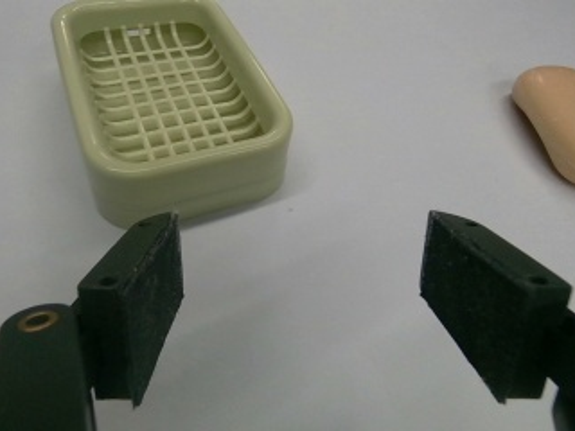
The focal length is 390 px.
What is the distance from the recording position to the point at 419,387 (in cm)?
14.2

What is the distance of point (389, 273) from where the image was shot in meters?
0.167

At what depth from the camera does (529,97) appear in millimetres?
236

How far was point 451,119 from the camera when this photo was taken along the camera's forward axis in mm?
236

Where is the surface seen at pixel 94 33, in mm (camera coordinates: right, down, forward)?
(-99, -93, 192)

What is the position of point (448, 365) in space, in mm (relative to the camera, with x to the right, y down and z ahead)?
(60, 56, 149)

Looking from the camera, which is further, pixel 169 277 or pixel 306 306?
pixel 306 306

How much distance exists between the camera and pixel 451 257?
0.300 feet

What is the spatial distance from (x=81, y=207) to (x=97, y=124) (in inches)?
1.41

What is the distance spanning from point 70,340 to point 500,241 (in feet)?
0.281

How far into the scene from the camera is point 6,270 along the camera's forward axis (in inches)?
5.42

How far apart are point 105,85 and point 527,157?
0.749 ft

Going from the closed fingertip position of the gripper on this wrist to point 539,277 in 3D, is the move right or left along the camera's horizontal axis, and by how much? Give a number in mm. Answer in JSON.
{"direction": "right", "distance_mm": 43}

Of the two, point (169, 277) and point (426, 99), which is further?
point (426, 99)

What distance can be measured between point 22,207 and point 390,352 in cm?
15.8

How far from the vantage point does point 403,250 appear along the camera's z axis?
17.5 cm

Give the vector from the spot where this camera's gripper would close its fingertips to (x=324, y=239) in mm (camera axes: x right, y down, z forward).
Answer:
(13, 3, 57)

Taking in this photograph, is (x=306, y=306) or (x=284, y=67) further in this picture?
(x=284, y=67)

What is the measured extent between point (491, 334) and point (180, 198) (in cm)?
11.3

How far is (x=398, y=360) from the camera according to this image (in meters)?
0.146

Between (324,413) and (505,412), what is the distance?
0.066 m

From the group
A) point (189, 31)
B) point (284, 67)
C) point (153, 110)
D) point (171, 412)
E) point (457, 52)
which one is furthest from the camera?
point (457, 52)

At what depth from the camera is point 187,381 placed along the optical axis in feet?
0.422

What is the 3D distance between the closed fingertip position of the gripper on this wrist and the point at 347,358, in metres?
0.057

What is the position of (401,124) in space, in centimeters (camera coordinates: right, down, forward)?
(6.4, -5.1, 22.5)

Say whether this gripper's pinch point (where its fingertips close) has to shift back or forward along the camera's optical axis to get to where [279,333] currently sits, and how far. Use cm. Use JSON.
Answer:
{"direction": "forward", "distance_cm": 3.0}

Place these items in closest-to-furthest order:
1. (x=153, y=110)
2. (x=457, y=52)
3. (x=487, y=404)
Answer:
(x=487, y=404)
(x=153, y=110)
(x=457, y=52)
